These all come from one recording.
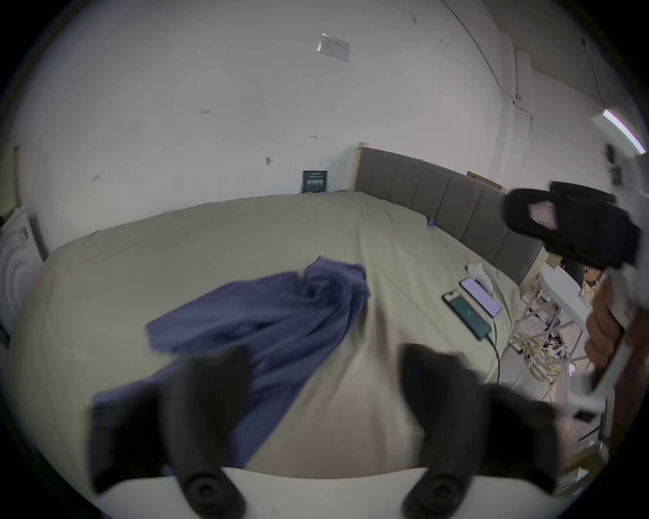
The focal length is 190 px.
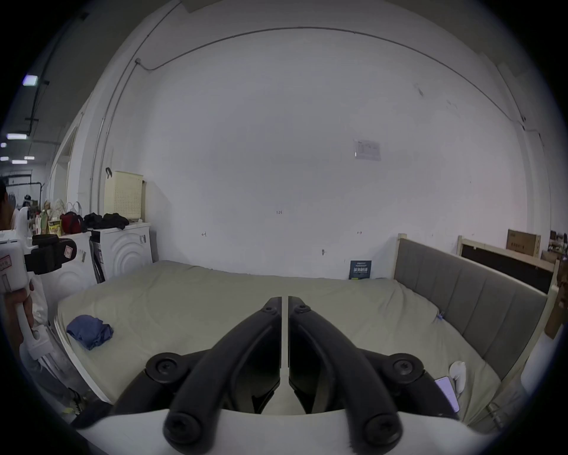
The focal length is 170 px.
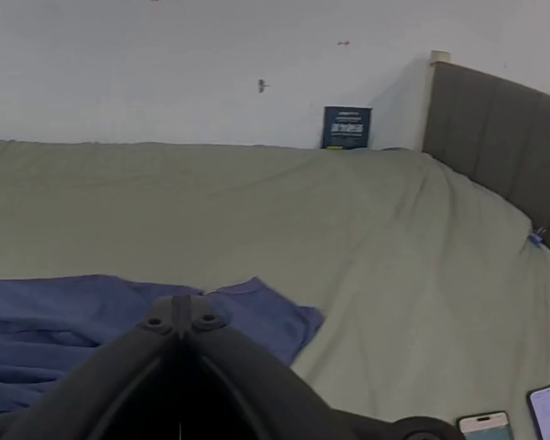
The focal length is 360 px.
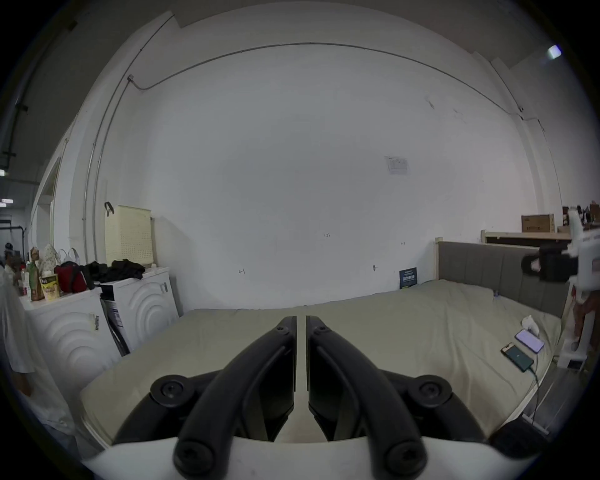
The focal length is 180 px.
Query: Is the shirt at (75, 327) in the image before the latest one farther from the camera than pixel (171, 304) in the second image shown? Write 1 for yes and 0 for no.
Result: 0
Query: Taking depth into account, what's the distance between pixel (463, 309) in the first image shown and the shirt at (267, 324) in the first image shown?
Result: 437 millimetres
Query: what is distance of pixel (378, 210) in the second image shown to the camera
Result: 1157 millimetres
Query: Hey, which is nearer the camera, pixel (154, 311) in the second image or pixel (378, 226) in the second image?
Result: pixel (154, 311) in the second image
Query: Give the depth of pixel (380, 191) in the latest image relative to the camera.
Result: 1259 millimetres
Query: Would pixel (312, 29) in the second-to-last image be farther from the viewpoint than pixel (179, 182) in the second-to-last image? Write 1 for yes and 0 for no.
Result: 1
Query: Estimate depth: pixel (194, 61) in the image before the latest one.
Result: 1033 millimetres
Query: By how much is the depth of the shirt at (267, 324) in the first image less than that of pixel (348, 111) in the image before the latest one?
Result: 900 millimetres
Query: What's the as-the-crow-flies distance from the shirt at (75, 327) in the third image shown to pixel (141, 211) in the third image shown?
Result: 333 millimetres
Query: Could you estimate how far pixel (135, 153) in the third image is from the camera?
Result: 966 millimetres
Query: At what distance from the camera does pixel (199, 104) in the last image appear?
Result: 1226 millimetres
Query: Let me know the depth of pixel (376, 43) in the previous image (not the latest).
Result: 1093 millimetres
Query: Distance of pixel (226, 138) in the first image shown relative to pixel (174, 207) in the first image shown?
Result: 439 millimetres
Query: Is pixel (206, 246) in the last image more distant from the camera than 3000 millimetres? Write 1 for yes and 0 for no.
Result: 0
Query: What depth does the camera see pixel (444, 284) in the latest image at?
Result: 1001 millimetres
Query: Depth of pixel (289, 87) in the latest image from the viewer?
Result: 1230 millimetres
